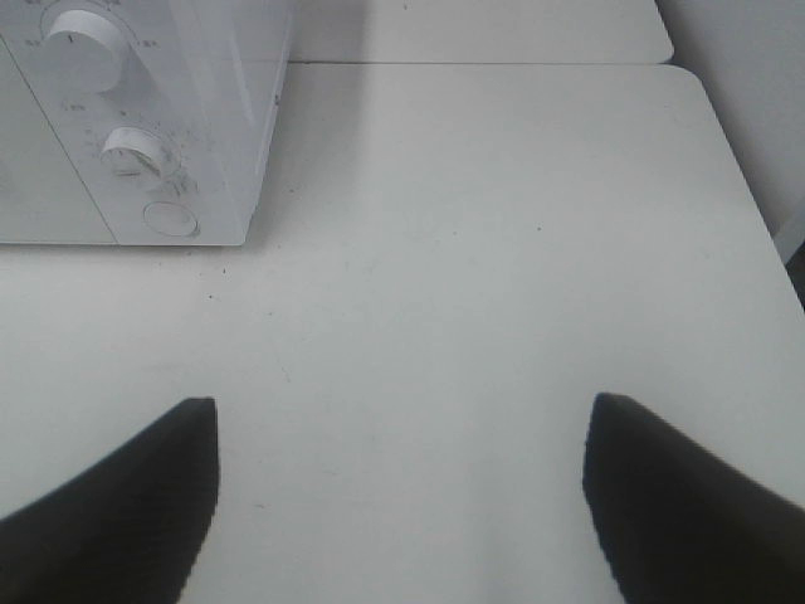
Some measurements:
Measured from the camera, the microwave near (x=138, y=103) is 36 cm away.
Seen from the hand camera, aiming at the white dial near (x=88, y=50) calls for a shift up.
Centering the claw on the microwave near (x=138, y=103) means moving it 14 cm to the left and 4 cm up.
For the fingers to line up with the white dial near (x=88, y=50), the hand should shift 15 cm to the left.
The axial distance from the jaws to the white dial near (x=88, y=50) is 23 cm.
